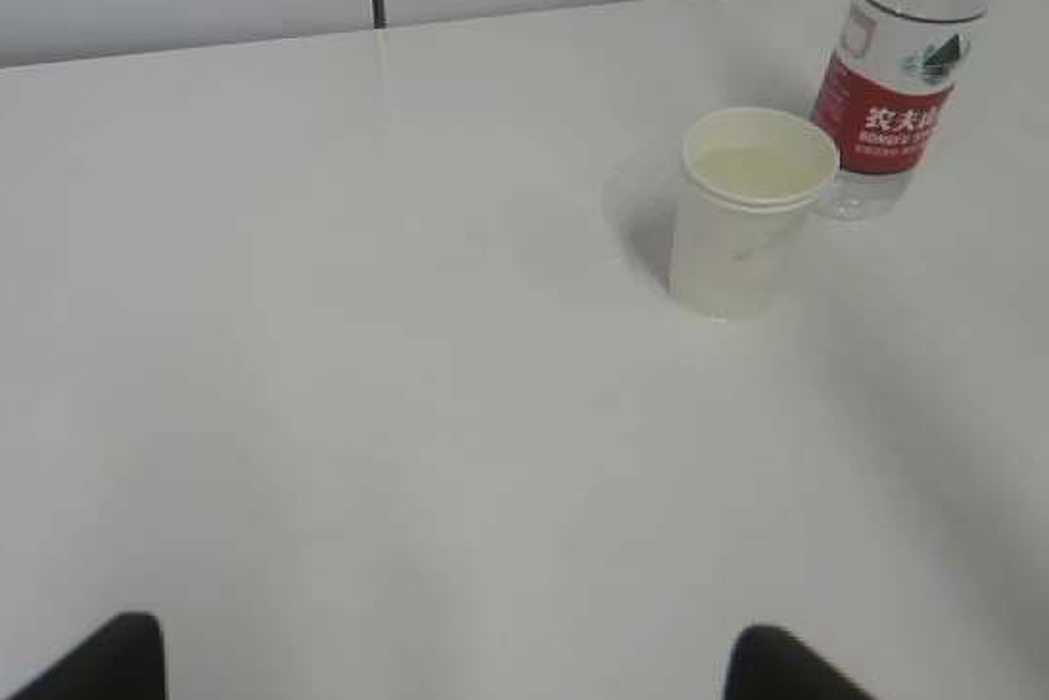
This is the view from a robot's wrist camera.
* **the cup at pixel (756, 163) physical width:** 6.0 centimeters.
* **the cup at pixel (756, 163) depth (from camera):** 43.9 centimeters.
